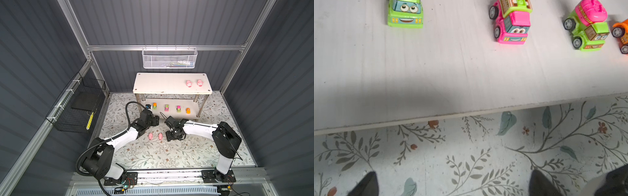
Query: what depth is the pink drum at pixel (x=592, y=10) at
a) 0.32 m
b) 0.22 m
Result: b)
Query: distance the pink drum at pixel (x=592, y=10) and the spot at pixel (x=444, y=112)
a) 0.06 m
b) 0.19 m
c) 0.11 m
d) 0.33 m
Result: b)
Query: Which one is closer to the lens, the spot at pixel (x=567, y=83) or the spot at pixel (x=575, y=152), in this image?
a) the spot at pixel (x=567, y=83)
b) the spot at pixel (x=575, y=152)
Result: a)
Query: Is the spot at pixel (x=570, y=182) or is the spot at pixel (x=386, y=38) the farther one from the camera?
a) the spot at pixel (x=570, y=182)
b) the spot at pixel (x=386, y=38)
Result: a)
